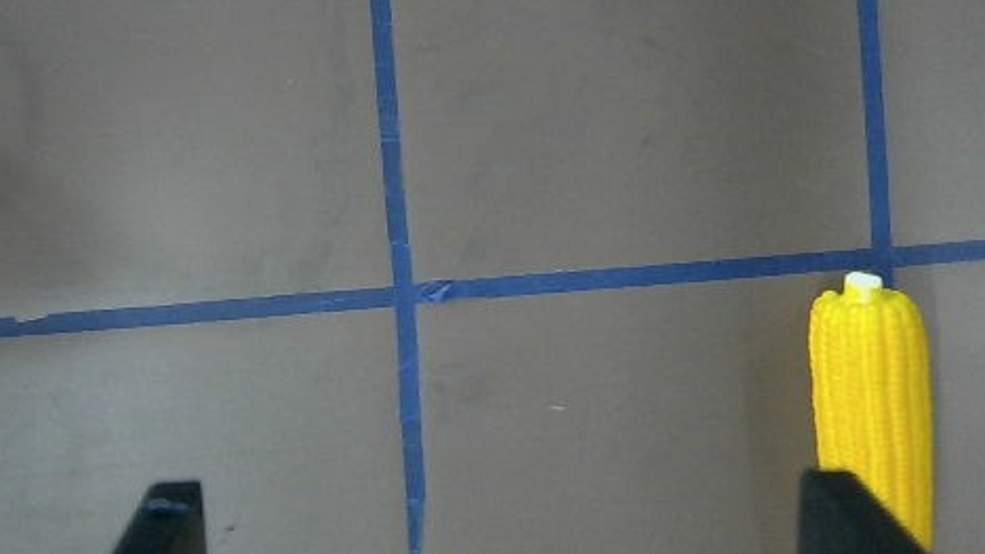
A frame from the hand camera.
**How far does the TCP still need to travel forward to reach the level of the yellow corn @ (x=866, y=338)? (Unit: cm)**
27.7

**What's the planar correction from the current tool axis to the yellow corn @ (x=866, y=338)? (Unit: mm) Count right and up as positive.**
[185, -58]

